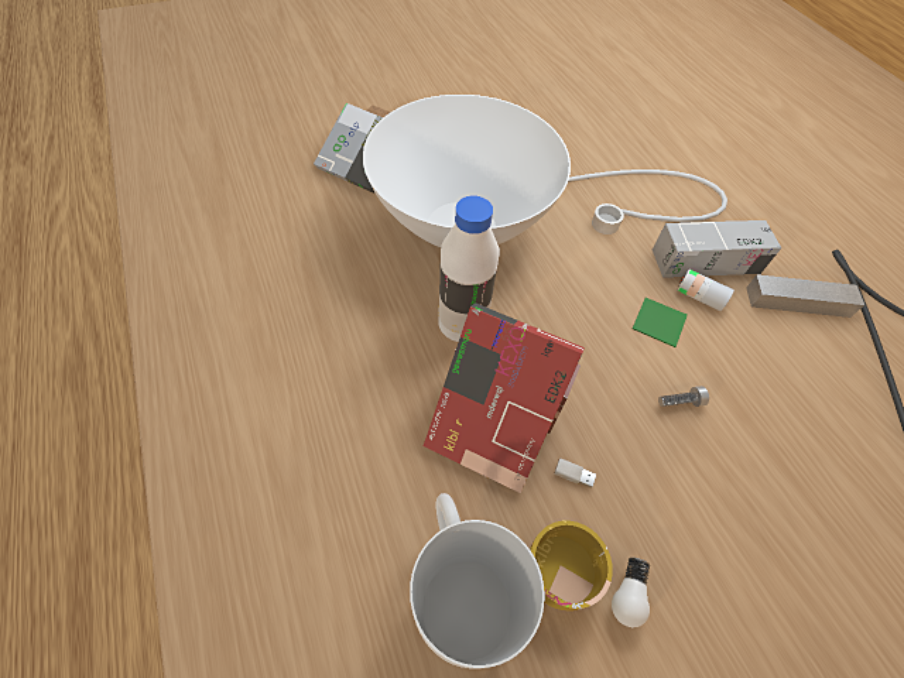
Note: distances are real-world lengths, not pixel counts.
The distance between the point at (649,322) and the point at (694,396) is 4 inches.
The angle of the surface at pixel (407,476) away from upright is 90 deg.
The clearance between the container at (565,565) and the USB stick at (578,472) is 2 inches.
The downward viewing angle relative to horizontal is 57 deg.
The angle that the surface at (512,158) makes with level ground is 56 deg.
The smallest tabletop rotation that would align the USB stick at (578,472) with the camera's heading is 70 deg.
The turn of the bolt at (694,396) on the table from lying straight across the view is 9 deg.
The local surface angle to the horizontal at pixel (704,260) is 90 deg.
